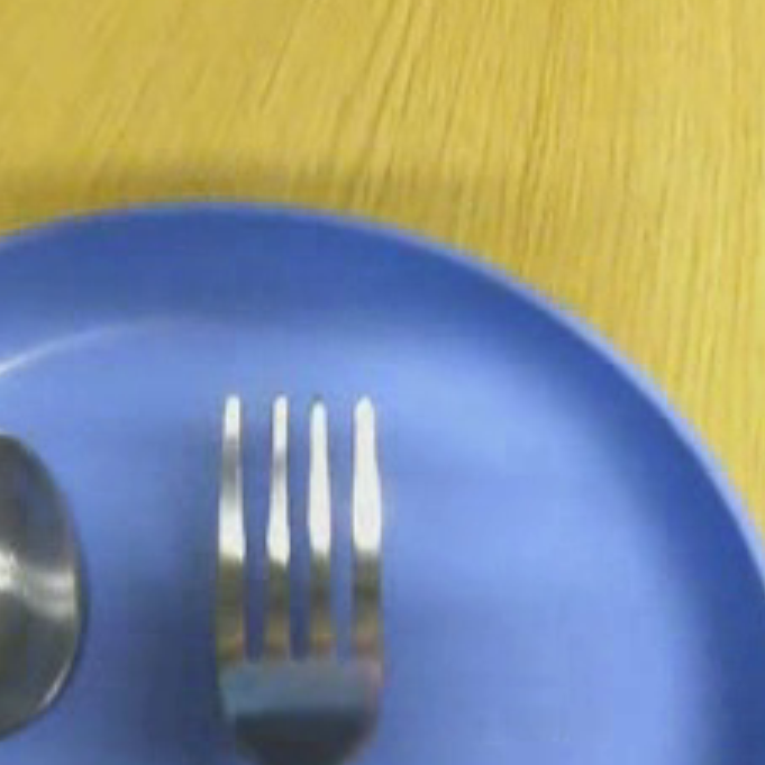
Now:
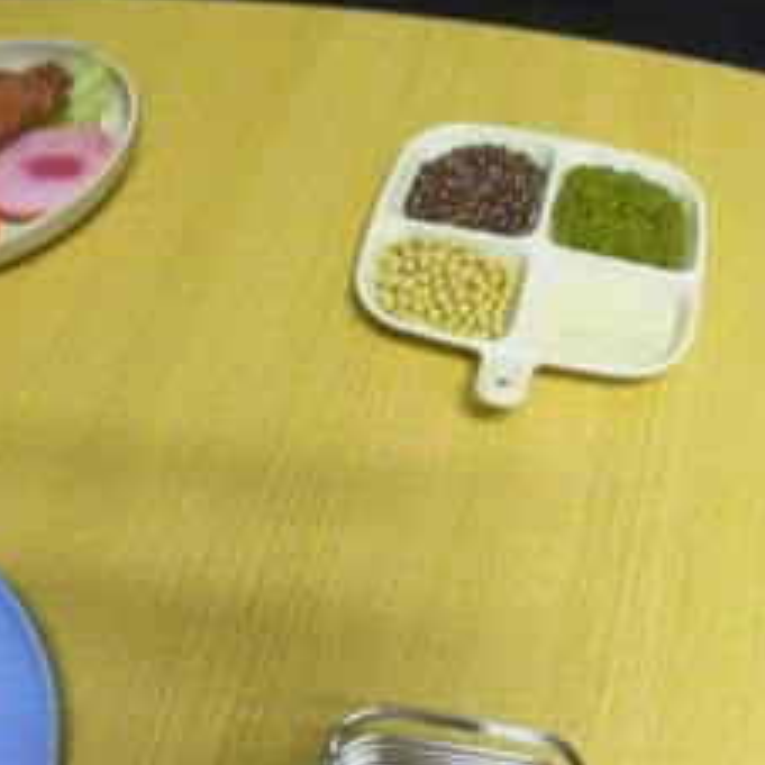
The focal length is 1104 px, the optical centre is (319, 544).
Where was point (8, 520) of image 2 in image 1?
[444, 225]
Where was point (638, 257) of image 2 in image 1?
out of view
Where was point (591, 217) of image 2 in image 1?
out of view
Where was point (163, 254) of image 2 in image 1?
out of view
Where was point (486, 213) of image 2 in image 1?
out of view
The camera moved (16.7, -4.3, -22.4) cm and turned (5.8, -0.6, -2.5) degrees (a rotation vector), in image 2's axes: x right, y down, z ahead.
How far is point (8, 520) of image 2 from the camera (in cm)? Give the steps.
Match in image 1: (444, 225)
Lens distortion: too large to triangulate
Depth ≈ 46.4 cm
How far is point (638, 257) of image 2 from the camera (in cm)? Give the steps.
Match in image 1: out of view, so can't triangulate
Depth ≈ 50.0 cm
